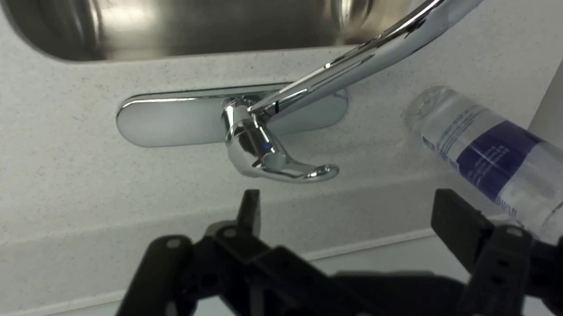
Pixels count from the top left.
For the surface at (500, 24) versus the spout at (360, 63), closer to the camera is the spout at (360, 63).
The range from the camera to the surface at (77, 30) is 0.386 m.
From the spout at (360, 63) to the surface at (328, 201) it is 0.247 m.
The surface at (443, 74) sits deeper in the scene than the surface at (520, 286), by 0.326 m.
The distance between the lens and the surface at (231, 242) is 0.110 m.
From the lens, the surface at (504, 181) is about 0.319 m away.
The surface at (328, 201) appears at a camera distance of 0.451 m.
